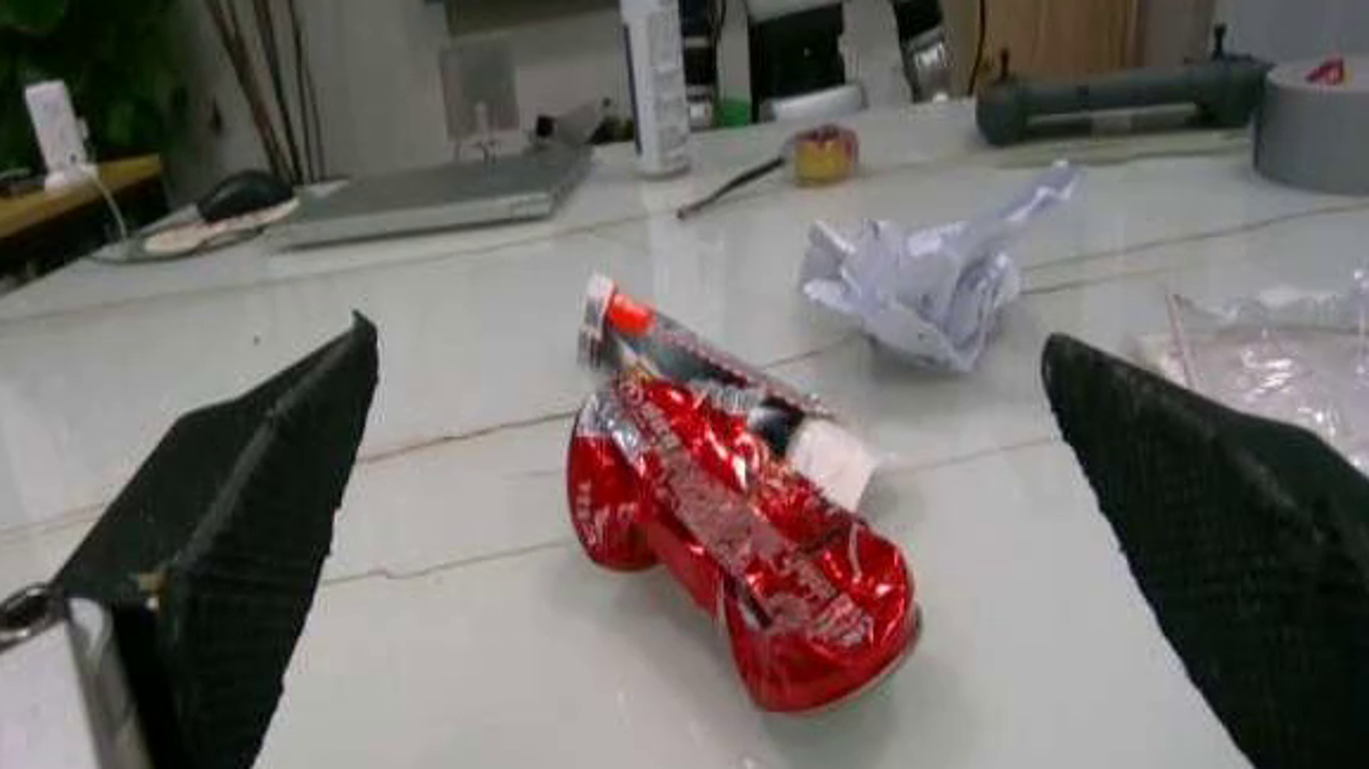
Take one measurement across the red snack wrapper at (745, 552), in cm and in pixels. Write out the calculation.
Physical span ≈ 12.7 cm
Edges: (581, 408), (884, 675)
Apparent span = √((884 − 581)² + (675 − 408)²) = 404 px
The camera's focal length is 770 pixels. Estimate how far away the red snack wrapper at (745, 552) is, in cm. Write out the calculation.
Distance from the camera = focal length × physical span / apparent span = 770 × 12.7 / 404 = 24.2 cm
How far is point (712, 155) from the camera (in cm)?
80.3
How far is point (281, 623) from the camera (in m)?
0.088
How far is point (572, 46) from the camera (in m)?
2.485
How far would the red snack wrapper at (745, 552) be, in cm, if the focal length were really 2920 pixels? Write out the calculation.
Distance from the camera = focal length × physical span / apparent span = 2920 × 12.7 / 404 = 91.8 cm
